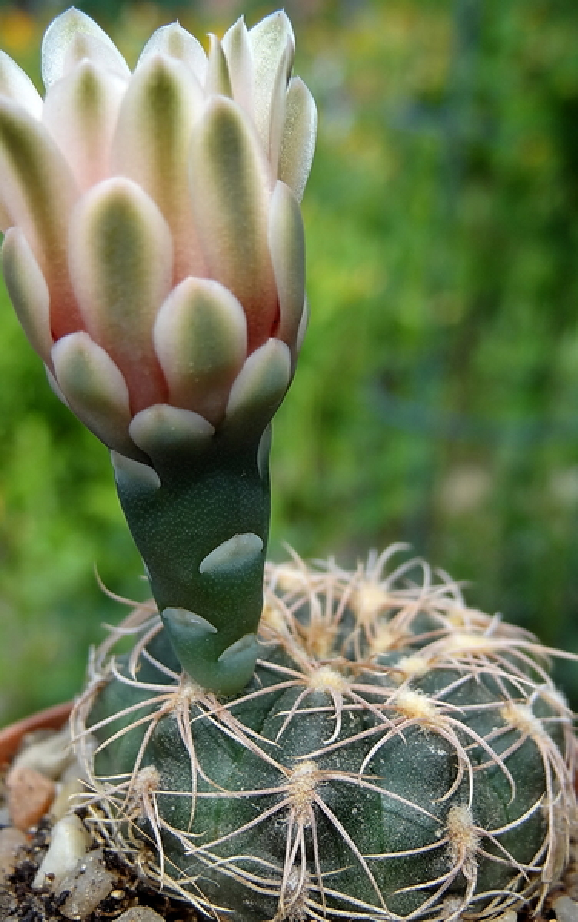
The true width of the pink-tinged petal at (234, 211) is 0.6 centimeters.
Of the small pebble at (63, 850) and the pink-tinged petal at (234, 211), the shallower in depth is the pink-tinged petal.
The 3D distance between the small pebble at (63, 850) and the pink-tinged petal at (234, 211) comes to 6.8 centimeters.
